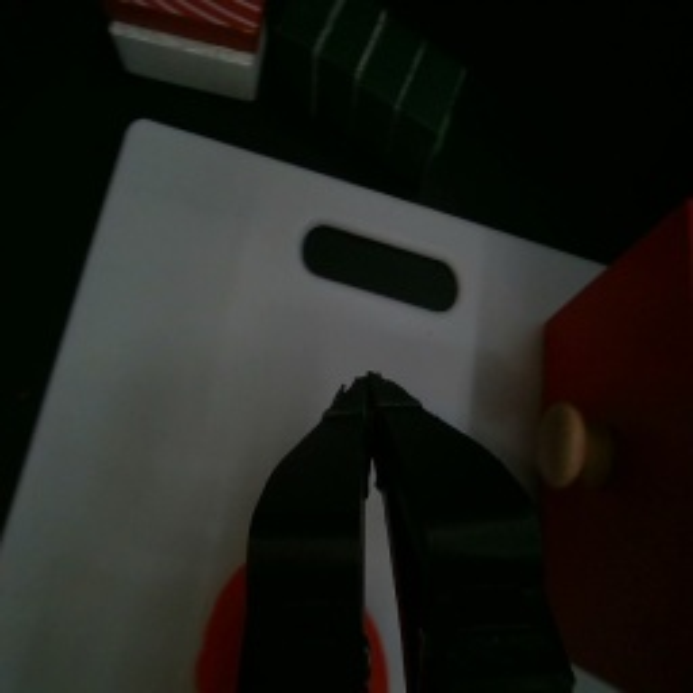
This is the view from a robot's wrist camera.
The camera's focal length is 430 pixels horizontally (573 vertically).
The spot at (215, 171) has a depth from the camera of 8 in.
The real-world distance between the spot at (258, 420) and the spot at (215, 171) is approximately 4 in.
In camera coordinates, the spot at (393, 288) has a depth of 8 in.
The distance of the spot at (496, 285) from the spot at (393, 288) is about 2 in.
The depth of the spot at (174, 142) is 8 in.
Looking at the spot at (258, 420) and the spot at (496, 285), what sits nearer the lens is the spot at (258, 420).
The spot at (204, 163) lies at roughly 8 in from the camera.
